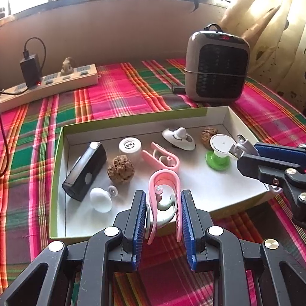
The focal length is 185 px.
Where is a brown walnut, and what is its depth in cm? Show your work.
Position in the image: (121, 169)
Endpoints: (108, 174), (133, 164)
Apparent size = √((133 − 108)² + (174 − 164)²) = 27 px
Physical size ≈ 2.9 cm
Distance = focal length × physical size / apparent size = 185 × 2.9 / 27 = 19.9 cm
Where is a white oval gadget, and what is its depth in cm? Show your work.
Position in the image: (179, 138)
Endpoints: (170, 129), (193, 150)
Apparent size = √((193 − 170)² + (150 − 129)²) = 31 px
Physical size ≈ 3.8 cm
Distance = focal length × physical size / apparent size = 185 × 3.8 / 31 = 22.7 cm
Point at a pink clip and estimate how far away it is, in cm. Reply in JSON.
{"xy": [162, 156], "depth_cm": 21.4}
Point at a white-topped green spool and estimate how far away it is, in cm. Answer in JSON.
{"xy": [218, 152], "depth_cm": 20.1}
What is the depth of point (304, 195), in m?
0.08
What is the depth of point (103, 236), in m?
0.07
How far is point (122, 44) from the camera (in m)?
0.48
